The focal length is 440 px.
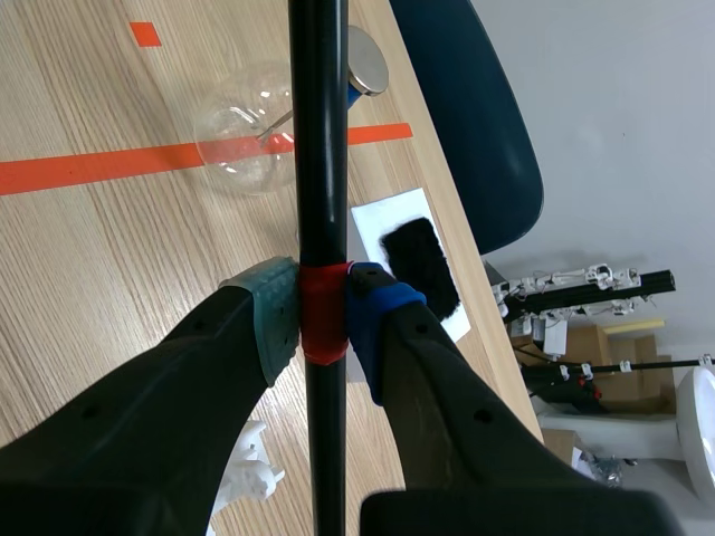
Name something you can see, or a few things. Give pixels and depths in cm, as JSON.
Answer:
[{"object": "metal disc", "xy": [366, 58], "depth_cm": 28.7}]

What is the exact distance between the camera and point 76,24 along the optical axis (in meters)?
0.310

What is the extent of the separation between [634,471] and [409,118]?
237.3cm

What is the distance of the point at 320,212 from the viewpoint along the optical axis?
0.370ft

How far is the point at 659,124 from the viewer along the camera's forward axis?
50.05 inches

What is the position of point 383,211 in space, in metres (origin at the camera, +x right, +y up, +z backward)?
(0.017, 0.048, -0.391)

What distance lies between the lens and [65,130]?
292 mm

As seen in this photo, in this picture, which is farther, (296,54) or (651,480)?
(651,480)

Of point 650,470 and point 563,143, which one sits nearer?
point 563,143

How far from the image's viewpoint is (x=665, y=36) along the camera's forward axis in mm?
1083

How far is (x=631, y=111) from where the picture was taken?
4.138 ft

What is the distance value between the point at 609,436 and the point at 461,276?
2.005m

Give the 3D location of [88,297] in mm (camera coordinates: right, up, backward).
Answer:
(-180, -21, -282)

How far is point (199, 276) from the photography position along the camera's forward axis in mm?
339

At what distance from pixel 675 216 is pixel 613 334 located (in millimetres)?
986

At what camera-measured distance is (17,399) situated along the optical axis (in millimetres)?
247

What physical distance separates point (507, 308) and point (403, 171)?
1.661 m

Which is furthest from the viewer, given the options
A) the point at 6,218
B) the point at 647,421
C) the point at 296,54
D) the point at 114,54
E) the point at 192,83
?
the point at 647,421
